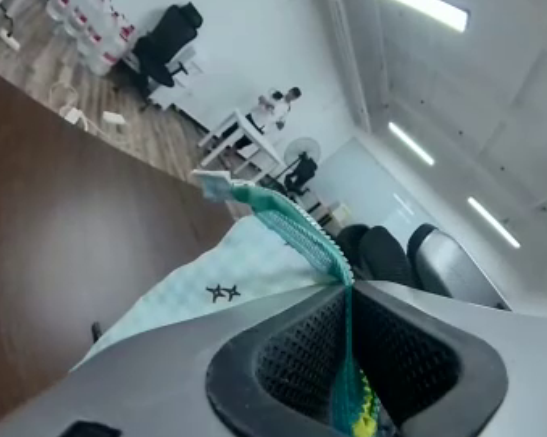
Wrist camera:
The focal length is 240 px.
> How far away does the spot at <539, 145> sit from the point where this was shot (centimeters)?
200.1
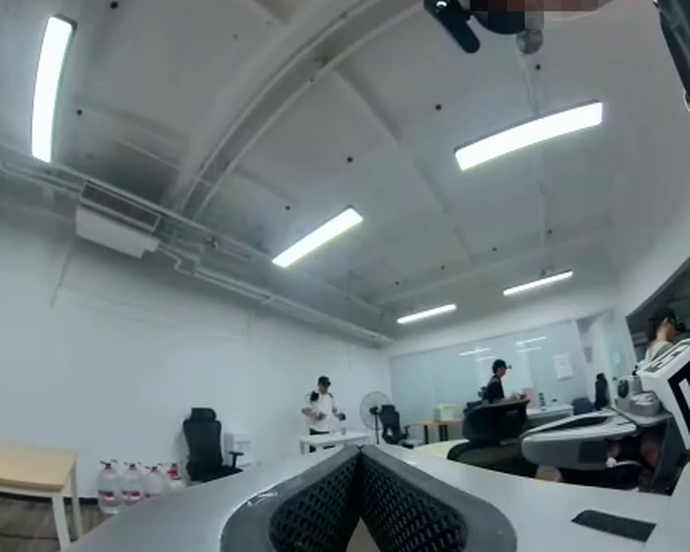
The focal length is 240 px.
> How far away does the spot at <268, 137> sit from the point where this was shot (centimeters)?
243.4
